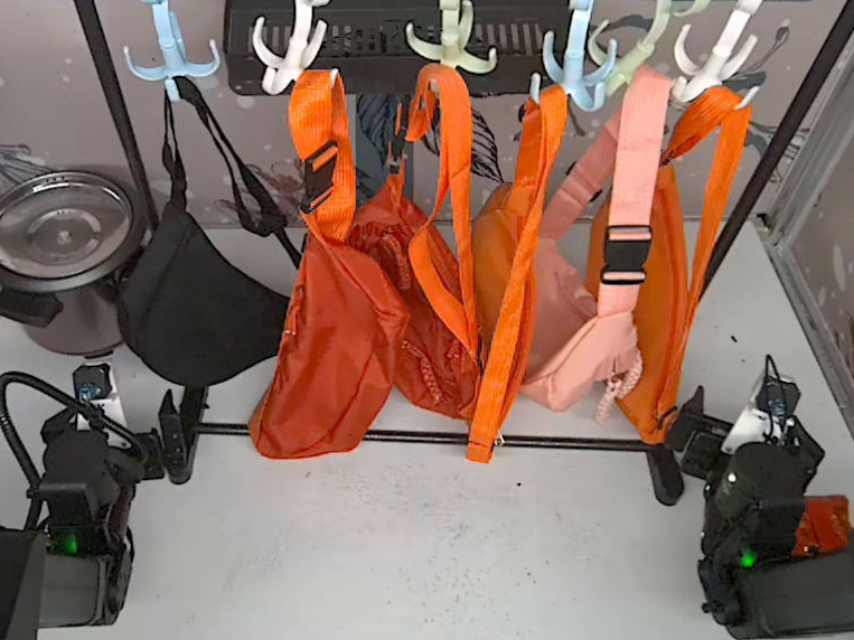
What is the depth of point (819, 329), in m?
1.168
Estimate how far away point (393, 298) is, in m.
0.830
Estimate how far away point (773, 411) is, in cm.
75.9
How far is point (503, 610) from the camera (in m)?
0.867
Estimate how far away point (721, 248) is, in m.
0.841
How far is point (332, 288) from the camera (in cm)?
83.2
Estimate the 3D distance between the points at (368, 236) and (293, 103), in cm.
23.1
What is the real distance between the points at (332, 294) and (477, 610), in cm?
37.2
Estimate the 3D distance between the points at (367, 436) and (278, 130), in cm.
41.4
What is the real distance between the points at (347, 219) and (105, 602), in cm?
41.2
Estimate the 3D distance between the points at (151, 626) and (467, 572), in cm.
35.0
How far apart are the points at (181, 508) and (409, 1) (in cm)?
62.4
